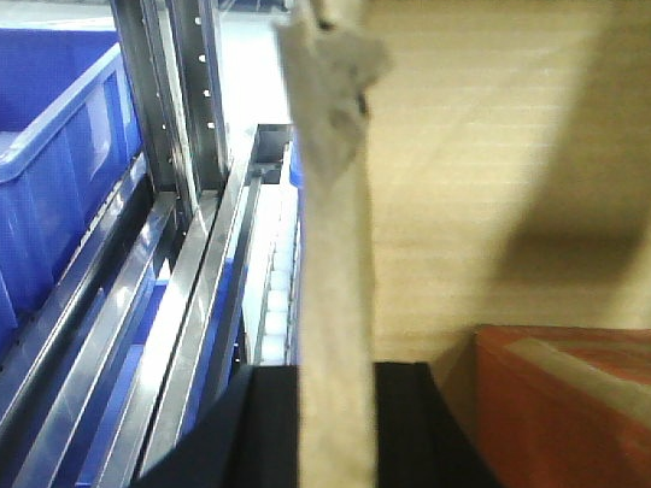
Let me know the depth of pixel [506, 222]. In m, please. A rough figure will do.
0.27 meters

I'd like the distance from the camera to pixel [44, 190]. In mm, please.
600 millimeters

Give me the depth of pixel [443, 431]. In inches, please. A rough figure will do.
4 inches

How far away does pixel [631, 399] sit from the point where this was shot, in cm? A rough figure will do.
16 centimeters

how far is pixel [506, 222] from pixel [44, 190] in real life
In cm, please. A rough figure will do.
49 centimeters

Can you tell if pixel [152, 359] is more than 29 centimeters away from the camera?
yep

